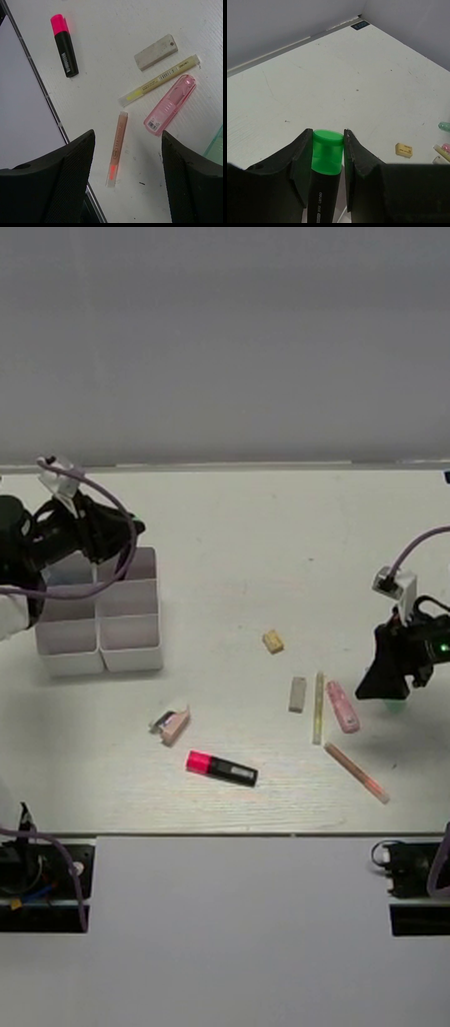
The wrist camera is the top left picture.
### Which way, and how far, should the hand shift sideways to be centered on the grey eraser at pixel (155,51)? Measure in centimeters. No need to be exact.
3cm to the right.

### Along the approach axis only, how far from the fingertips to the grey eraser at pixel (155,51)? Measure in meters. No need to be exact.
0.12m.

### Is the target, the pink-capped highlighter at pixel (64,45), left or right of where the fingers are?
Left.

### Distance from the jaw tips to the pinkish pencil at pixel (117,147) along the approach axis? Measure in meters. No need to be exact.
0.05m.

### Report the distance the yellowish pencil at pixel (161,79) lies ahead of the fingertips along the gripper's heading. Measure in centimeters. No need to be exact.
9cm.

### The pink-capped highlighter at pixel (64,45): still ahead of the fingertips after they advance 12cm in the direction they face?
Yes.

